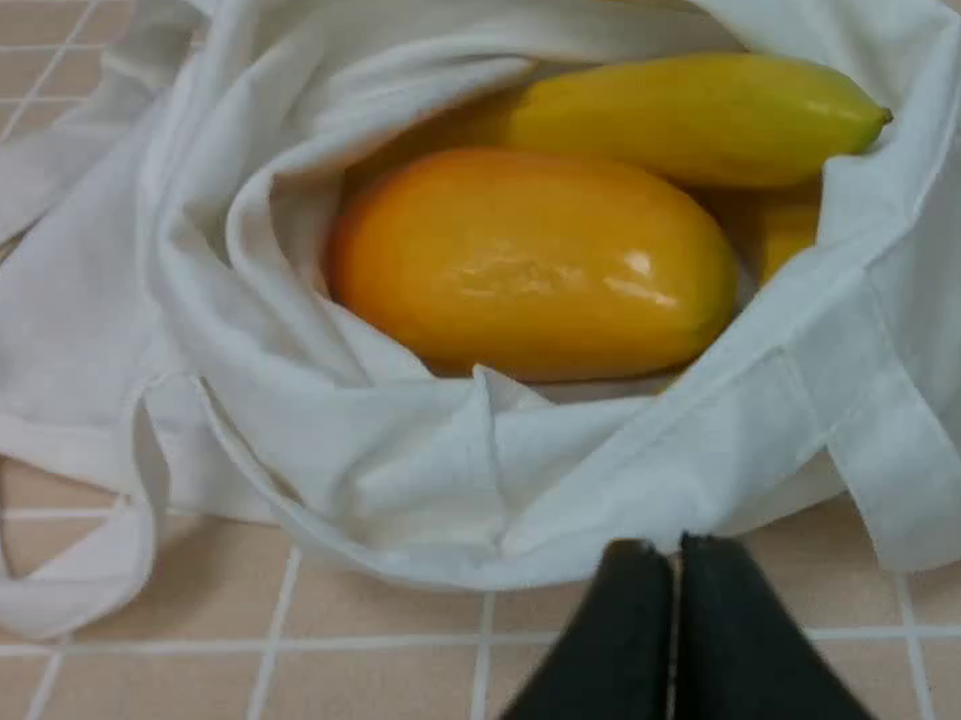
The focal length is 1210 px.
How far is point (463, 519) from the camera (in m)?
0.244
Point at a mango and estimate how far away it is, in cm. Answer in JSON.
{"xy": [541, 294], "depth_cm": 26.9}
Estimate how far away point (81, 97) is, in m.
0.427
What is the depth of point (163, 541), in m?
0.283
